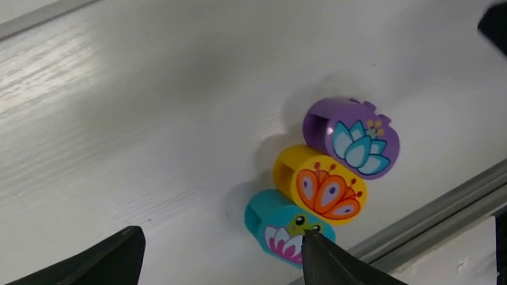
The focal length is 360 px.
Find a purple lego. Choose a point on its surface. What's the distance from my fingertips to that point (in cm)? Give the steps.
Where the fingertips would meet: at (219, 236), depth ≈ 14.9 cm
Purple lego: at (344, 128), depth ≈ 22.5 cm
Forward = object depth - fingertip depth = 22.5 - 14.9 = 7.6 cm
Right of the fingertips ≈ 7.6 cm
Down from the fingertips ≈ -5.9 cm
Total distance = √(forward² + right² + down²) = √(7.6² + 7.6² + (-5.9)²) = 12.3 cm
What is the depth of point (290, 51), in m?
0.228
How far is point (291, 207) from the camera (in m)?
0.235
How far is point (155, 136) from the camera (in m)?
0.222
